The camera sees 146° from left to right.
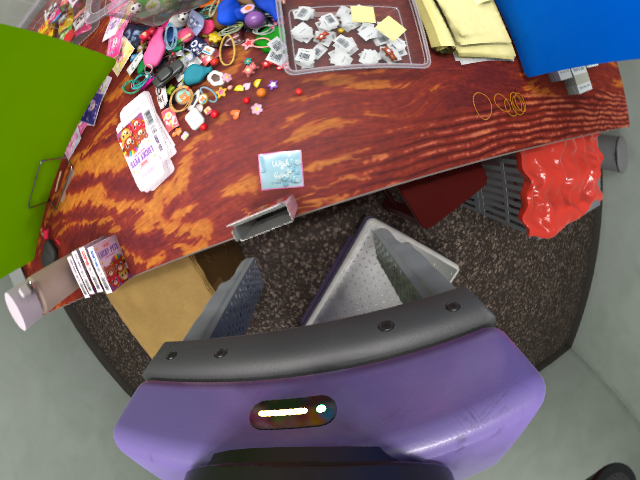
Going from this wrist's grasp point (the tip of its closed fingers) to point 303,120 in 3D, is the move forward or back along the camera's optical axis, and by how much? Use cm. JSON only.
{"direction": "forward", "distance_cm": 13.2}

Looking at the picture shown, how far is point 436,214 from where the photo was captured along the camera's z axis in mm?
675

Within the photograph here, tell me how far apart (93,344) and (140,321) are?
1.358 m

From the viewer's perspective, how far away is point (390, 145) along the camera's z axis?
1.086 ft

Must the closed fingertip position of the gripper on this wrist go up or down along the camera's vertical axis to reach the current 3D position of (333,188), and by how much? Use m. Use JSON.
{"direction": "up", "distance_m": 0.087}

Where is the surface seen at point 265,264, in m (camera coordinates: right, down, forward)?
(-0.263, 0.118, 1.187)

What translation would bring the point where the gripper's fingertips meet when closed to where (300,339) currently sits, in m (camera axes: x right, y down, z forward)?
(-0.003, 0.015, -0.117)

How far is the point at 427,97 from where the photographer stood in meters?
0.307

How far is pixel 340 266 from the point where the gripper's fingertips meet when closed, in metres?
0.846

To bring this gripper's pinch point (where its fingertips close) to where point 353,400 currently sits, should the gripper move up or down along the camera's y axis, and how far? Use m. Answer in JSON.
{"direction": "down", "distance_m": 0.019}

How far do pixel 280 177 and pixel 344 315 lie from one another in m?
0.859

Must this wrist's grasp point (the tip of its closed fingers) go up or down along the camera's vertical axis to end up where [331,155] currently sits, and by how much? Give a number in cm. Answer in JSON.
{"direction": "up", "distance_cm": 13.1}

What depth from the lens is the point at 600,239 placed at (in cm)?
111.4

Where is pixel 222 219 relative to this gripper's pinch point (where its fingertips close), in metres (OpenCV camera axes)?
(-0.145, -0.045, 0.174)

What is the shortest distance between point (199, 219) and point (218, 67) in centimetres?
23.5

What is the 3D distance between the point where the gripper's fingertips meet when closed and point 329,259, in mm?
1006

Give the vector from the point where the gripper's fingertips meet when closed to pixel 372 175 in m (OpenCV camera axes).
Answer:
(0.078, -0.106, 0.160)

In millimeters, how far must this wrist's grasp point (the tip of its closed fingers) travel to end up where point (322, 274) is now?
1038

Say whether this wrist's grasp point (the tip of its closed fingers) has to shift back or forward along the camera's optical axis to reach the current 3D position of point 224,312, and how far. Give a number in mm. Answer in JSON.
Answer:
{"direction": "back", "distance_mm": 70}

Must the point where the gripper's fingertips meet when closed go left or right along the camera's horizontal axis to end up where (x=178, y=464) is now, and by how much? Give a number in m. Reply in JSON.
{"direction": "left", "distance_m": 0.029}
